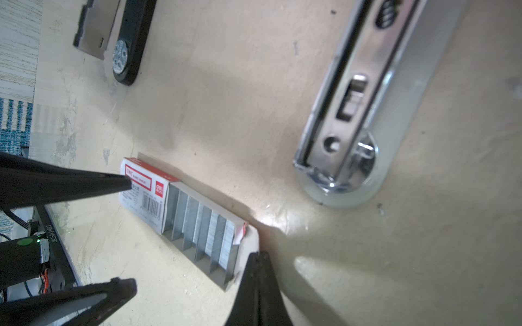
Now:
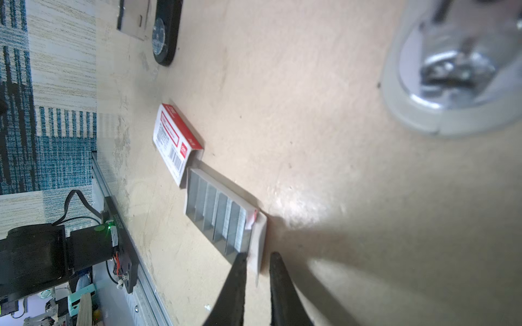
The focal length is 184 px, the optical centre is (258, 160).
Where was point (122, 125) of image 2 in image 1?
[68, 128]
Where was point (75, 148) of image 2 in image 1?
[0, 142]
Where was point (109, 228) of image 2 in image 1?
[39, 242]
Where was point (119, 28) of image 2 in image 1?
[75, 45]
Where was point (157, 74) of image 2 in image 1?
[115, 88]
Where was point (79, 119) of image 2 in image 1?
[8, 109]
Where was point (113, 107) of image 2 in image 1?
[58, 106]
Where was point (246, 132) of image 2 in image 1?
[199, 169]
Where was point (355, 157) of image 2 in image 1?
[277, 206]
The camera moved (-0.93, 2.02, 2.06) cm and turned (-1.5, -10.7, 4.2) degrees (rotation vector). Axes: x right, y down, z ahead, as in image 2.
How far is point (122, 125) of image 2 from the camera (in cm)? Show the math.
Match in image 1: (68, 128)
Lens distortion: small
With the camera's turn undone = (68, 128) rotated by (1.5, 10.7, -4.2) degrees = (126, 139)
Disparity in y = 139 − 125 = 14 px
Pixels from centre = 139 − 160 = -21 px
Depth = (focal length × move down − pixels from centre × move ahead) ÷ disparity = (184 × 2.02 − (-21) × 2.06) ÷ 14 = (371.68 − (-43.26)) ÷ 14 = 414.94 ÷ 14 = 29.6 cm
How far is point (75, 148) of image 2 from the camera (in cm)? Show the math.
Match in image 1: (0, 142)
Lens distortion: small
With the camera's turn undone = (0, 142) rotated by (1.5, 10.7, -4.2) degrees = (81, 155)
Disparity in y = 155 − 148 = 7 px, too small to triangulate
Estimated depth ≈ 50.6 cm
